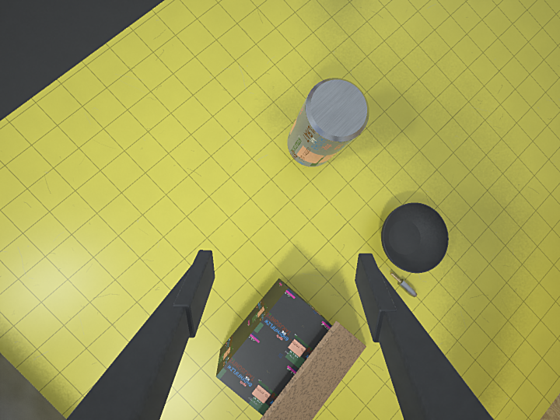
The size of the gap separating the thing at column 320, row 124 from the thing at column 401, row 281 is 0.175 m.
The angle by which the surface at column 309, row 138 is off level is 90 deg.
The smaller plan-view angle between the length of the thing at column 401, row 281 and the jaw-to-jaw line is 41 deg.
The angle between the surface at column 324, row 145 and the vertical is 0 deg.
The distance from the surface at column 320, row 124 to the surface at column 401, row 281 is 0.250 m.
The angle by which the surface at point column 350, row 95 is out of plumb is 90 deg.
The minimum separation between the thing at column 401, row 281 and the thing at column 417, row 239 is 0.015 m.
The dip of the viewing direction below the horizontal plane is 81 deg.
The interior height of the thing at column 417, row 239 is 0.028 m.
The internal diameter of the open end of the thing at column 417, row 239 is 0.090 m.
